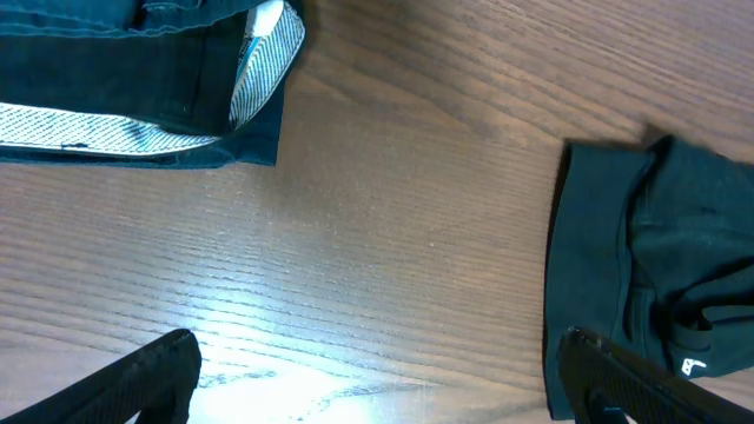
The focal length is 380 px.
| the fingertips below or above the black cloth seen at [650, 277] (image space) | Below |
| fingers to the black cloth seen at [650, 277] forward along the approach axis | 7.1 inches |
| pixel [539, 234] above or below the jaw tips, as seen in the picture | Above |
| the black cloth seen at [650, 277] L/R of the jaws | Right |
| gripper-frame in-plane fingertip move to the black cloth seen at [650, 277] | 8.6 inches to the right, 4.3 inches down |
